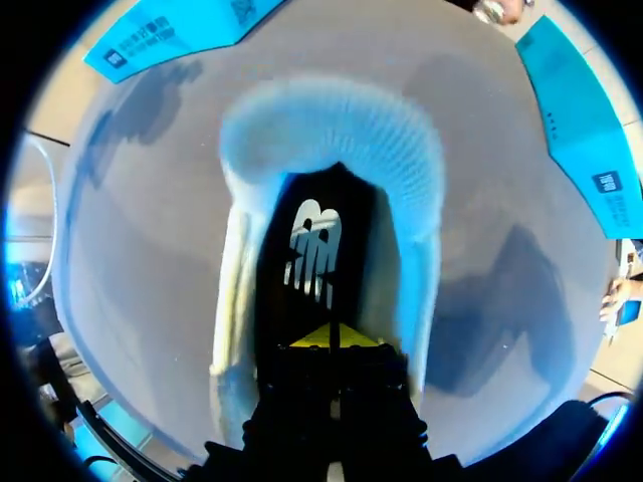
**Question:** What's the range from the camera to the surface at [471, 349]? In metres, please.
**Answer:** about 0.151 metres

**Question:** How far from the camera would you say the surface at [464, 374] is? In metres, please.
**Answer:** about 0.151 metres

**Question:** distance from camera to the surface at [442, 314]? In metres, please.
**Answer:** about 0.149 metres

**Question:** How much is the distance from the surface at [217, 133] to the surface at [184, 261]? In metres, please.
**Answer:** about 0.113 metres

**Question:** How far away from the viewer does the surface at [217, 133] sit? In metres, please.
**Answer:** about 0.141 metres

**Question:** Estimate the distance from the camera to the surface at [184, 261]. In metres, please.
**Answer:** about 0.144 metres

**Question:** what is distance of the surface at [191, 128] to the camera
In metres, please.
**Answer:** about 0.141 metres

